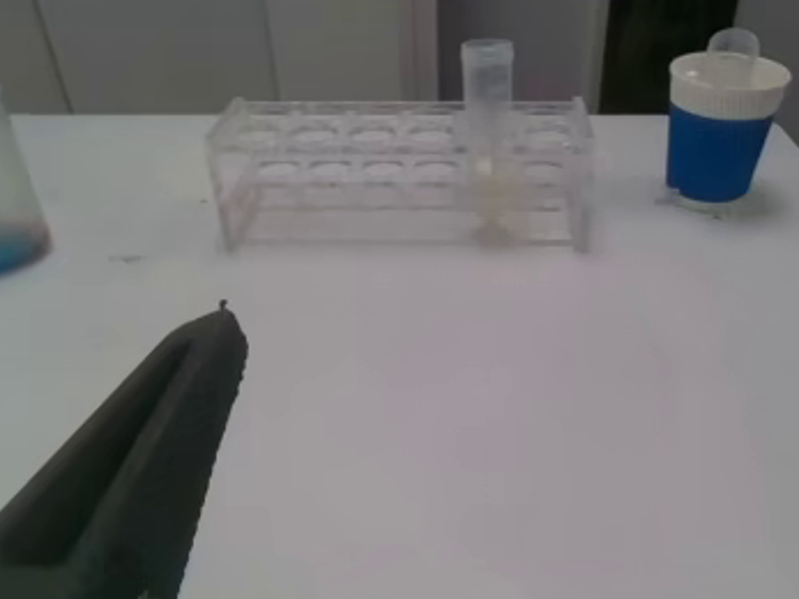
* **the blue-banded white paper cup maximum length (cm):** 9.9
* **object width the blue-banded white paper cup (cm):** 6.3
